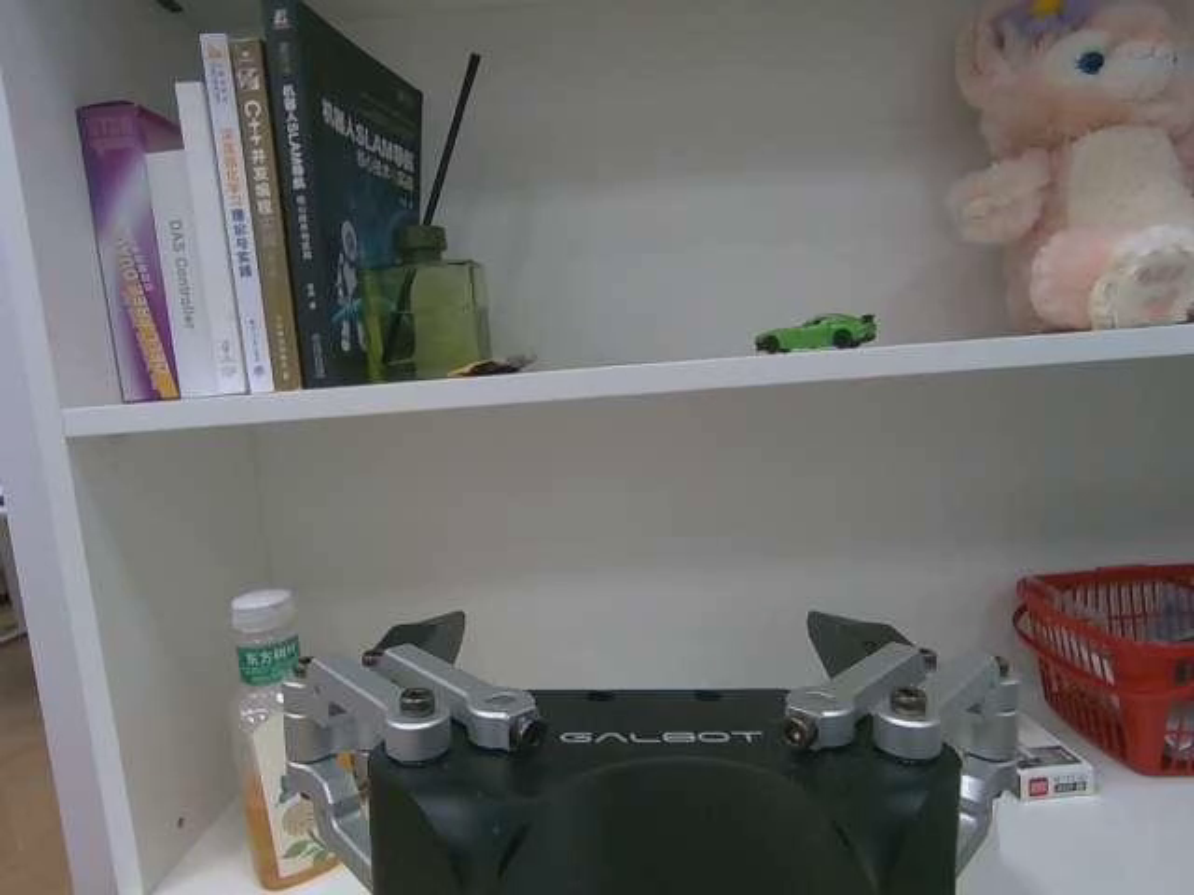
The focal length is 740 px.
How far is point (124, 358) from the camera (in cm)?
51.9
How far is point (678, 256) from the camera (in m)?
0.68
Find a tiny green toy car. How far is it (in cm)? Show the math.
Position in the image: (816, 334)
Edge pixels: (756, 337), (875, 328)
Size in pixels = √((875 − 756)² + (337 − 328)²) = 119 px
Physical size ≈ 8.0 cm
Depth = focal length × physical size ÷ size in pixels = 740 × 8.0 ÷ 119 = 49.7 cm
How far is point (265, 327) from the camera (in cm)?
50.5
